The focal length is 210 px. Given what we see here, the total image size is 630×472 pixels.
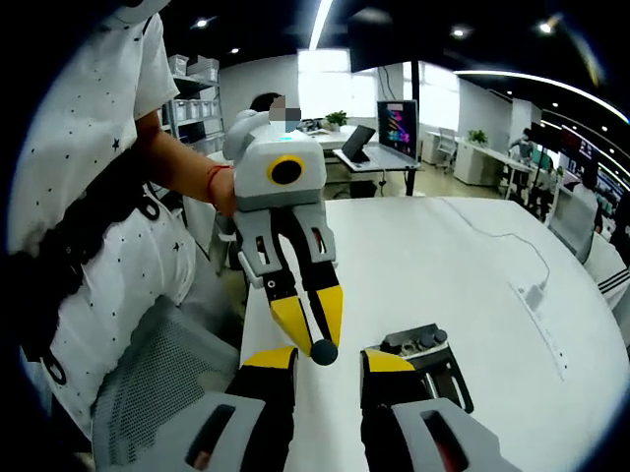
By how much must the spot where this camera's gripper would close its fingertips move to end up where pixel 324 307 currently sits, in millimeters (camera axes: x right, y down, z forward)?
(-3, -19, 24)

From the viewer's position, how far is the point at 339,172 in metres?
3.232

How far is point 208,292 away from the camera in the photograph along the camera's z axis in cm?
29.9

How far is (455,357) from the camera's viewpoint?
0.245 m

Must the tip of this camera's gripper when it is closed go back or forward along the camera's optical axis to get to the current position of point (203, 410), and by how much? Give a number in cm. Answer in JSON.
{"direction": "back", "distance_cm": 8.0}

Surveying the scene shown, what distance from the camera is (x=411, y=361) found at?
8.46 inches

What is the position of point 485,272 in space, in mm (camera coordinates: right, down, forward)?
(378, 54, 377)

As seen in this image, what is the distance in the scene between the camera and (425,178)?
2880 mm

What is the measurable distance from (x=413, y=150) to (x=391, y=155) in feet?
0.436

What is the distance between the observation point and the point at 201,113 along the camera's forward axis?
168.5 cm

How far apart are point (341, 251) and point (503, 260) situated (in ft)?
1.461

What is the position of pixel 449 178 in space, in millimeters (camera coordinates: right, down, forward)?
(2155, -1218, 2961)

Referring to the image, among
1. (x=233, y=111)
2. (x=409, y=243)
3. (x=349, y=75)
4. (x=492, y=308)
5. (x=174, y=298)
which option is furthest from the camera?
(x=233, y=111)

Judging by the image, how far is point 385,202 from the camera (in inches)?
25.97

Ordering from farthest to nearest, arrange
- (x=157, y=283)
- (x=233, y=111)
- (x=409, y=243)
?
1. (x=233, y=111)
2. (x=409, y=243)
3. (x=157, y=283)

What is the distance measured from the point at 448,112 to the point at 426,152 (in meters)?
1.293

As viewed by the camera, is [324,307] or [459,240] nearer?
[324,307]

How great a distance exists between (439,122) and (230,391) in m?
5.091

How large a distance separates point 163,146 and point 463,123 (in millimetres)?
5368

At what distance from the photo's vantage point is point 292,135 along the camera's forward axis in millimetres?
141

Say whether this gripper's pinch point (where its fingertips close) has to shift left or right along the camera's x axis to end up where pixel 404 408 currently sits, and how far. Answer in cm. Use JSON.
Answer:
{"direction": "right", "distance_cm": 2.3}

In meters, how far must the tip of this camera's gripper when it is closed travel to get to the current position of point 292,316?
0.033

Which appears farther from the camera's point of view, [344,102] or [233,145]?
[344,102]

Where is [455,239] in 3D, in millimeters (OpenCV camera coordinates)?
(355, -27, 483)

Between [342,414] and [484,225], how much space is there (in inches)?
26.41

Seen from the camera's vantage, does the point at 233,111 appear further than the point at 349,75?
Yes

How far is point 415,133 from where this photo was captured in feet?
1.951
